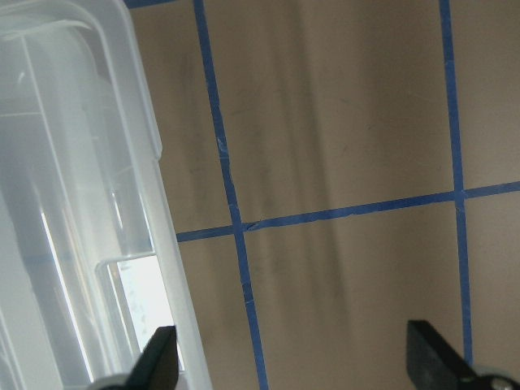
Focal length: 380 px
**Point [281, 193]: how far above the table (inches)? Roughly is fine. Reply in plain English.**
Its height is 0 in.

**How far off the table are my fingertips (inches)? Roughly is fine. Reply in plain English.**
I'd estimate 10 in.

